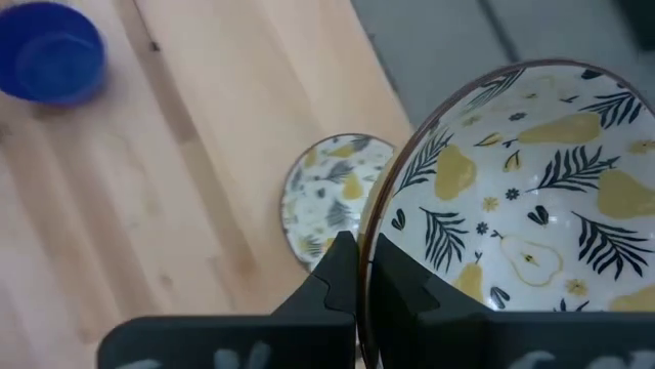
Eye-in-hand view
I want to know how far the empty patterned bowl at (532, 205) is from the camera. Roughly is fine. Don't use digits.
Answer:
fourteen centimetres
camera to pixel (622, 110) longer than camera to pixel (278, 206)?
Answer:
nope
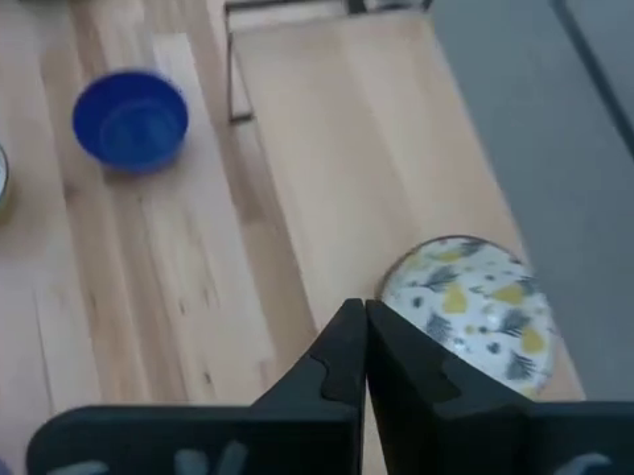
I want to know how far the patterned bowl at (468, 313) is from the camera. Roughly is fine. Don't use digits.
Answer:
thirty-two centimetres
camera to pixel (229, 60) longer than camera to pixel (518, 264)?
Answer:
yep
